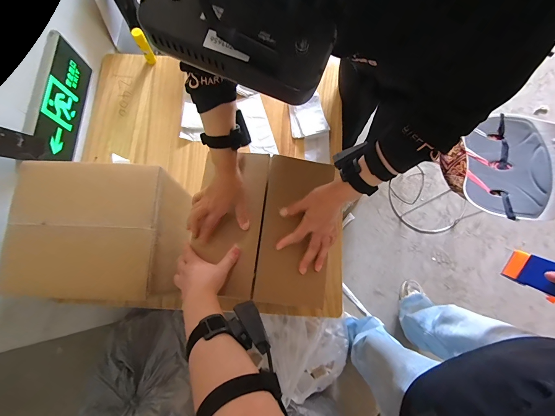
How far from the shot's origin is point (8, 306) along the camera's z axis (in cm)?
68.0

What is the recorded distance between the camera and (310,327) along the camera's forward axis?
1.03 metres

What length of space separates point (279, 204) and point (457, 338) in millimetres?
537

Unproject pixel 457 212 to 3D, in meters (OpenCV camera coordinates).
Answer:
(0.807, 0.021, 1.329)

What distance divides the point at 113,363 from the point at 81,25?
3.359 feet

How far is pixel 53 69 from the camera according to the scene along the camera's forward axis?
74.8 cm

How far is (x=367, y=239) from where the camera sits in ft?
4.28

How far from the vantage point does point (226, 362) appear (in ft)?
1.12

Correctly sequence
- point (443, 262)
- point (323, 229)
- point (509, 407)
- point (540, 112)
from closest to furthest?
point (509, 407), point (323, 229), point (443, 262), point (540, 112)

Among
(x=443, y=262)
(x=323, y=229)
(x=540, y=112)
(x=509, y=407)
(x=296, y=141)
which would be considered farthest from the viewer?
(x=540, y=112)

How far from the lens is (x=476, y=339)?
61.0 centimetres

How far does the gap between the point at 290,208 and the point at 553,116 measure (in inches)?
67.54

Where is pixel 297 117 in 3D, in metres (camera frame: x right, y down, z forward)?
(0.060, -0.275, 0.900)

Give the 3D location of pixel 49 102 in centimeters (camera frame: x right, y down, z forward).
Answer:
(-56.8, -26.3, 73.6)

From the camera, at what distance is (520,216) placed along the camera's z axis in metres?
0.88

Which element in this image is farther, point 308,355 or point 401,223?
point 401,223

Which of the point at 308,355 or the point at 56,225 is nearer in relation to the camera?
the point at 56,225

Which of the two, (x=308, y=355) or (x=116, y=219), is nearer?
(x=116, y=219)

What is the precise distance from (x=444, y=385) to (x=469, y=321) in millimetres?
342

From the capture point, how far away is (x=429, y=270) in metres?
1.28

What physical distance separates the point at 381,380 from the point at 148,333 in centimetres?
71.5

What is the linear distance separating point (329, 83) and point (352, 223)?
63.0 centimetres

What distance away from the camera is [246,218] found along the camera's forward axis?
1.806 feet
